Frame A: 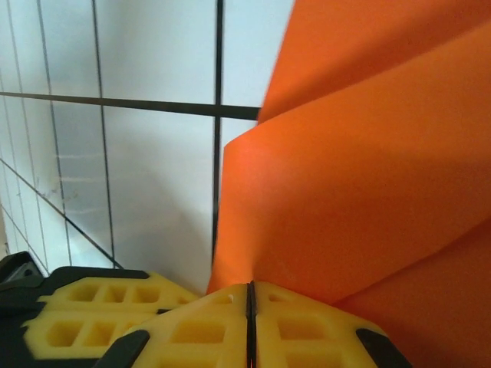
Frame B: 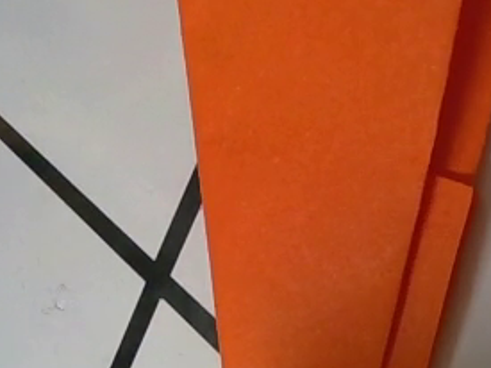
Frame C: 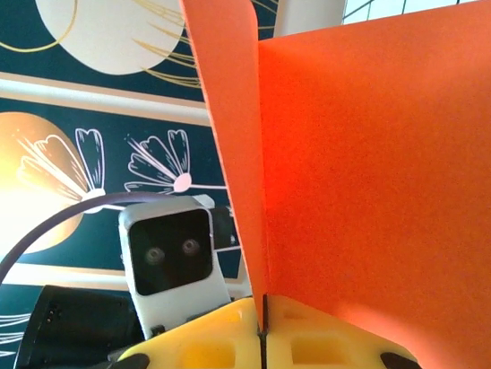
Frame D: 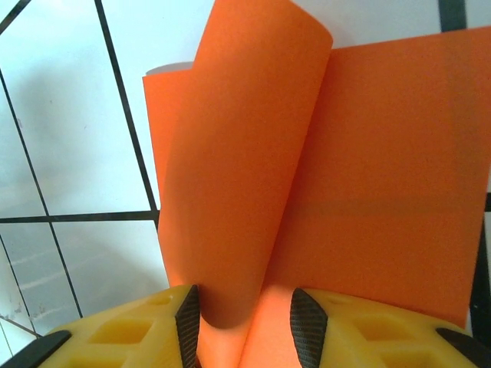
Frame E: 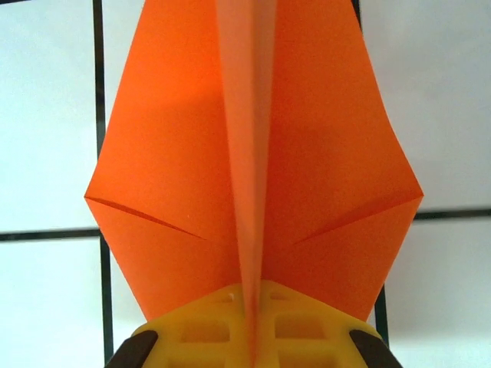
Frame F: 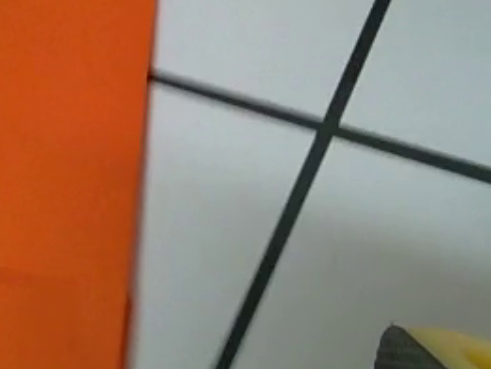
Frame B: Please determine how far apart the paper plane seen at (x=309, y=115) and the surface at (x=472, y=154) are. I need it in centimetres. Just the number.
2.1
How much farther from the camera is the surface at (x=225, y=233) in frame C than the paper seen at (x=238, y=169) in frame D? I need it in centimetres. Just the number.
12.0
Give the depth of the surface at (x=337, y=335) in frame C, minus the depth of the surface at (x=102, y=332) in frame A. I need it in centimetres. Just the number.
-3.4
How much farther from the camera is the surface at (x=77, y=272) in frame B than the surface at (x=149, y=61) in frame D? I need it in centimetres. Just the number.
3.2
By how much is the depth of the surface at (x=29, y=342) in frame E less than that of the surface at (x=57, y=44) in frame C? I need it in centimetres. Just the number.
50.0
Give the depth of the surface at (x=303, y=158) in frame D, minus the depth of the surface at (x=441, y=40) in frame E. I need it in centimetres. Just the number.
-3.6
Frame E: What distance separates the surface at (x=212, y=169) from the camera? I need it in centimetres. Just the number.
9.6
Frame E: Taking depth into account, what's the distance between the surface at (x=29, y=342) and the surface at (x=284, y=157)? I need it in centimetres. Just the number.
12.2
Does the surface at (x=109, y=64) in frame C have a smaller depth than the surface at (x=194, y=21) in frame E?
no
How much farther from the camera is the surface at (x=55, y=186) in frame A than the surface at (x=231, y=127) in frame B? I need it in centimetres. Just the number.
17.1
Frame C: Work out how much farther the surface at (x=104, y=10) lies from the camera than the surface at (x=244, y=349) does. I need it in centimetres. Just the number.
55.5
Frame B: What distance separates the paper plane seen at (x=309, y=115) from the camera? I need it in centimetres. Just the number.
8.8
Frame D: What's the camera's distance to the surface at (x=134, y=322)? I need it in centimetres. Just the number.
7.1
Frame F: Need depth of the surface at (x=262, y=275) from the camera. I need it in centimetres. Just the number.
17.5
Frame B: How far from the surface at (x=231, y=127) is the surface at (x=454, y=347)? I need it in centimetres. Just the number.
4.0
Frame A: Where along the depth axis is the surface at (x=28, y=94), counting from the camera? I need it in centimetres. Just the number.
28.3
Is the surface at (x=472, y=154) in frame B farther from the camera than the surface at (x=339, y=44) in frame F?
no
